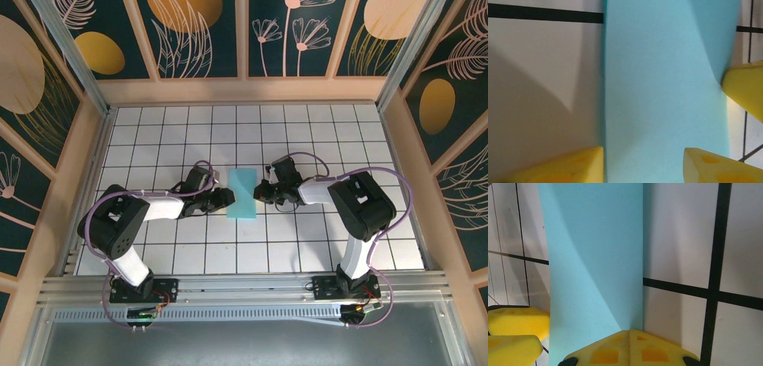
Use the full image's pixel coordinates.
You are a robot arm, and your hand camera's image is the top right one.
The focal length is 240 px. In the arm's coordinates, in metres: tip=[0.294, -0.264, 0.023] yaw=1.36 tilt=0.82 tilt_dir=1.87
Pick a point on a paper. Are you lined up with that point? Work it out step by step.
Paper: at (664, 47)
Where the gripper would land if lowered straight down: (621, 148)
Error right in the picture ≈ 0.026 m
Error up in the picture ≈ 0.043 m
Picture right, in the arm's axes = (cos(yaw), sin(yaw)) = (cos(1.36), sin(1.36)) = (0.209, 0.978)
Picture up, in the arm's axes = (-sin(yaw), cos(yaw)) = (-0.978, 0.209)
Move = error right × picture right + error up × picture up = 0.026 × (0.209, 0.978) + 0.043 × (-0.978, 0.209) = (-0.037, 0.034) m
Goal = tip + move = (0.294, -0.264) + (-0.037, 0.034) = (0.257, -0.230) m
Length of the move = √((-0.037)² + 0.034²) = 0.050 m
Lined up (within 0.02 m)? 0.050 ≥ 0.02, so no
